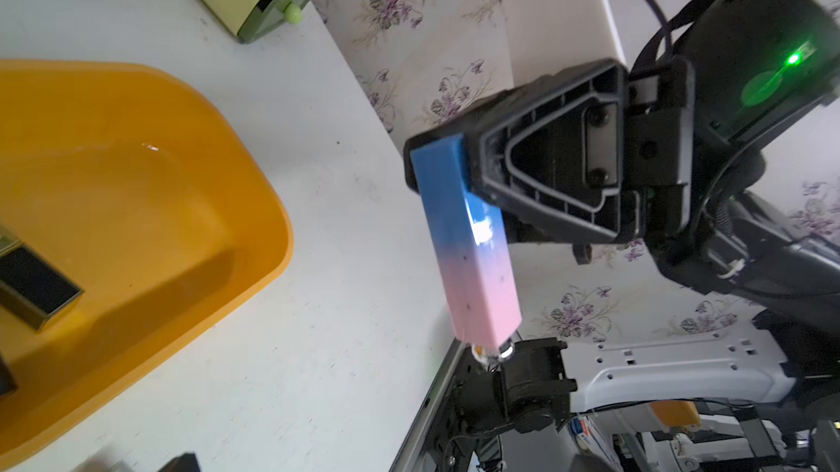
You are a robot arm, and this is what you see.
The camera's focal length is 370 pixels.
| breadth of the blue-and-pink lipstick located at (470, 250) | 0.025 m |
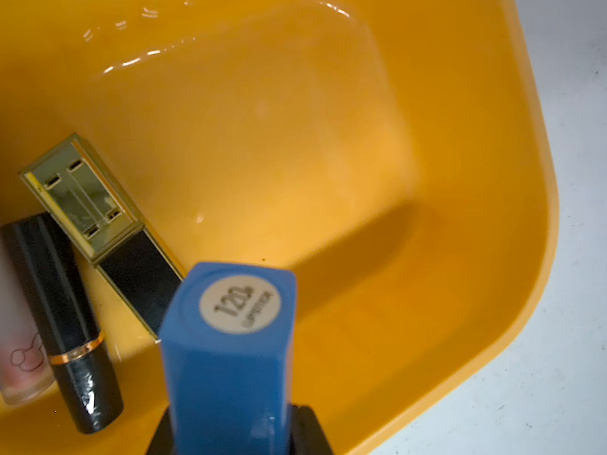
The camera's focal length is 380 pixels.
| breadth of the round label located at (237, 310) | 0.013 m |
